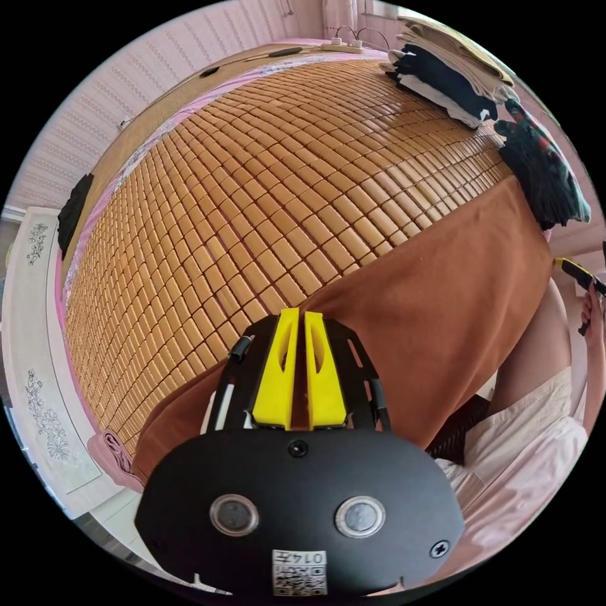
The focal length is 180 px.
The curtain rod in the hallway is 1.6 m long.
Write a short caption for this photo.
Gripper over a tiled bed mat
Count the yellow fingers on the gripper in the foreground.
There are two yellow fingers on the gripper in the foreground.
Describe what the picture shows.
A black gripper with yellow fingers is held over a bed covered with a tan tiled mat and a brown cloth, with a pile of folded clothes at the far corner.
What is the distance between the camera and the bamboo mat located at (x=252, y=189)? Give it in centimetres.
23.3 centimeters
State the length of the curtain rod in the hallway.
The curtain rod in the hallway is 1.6 m long.
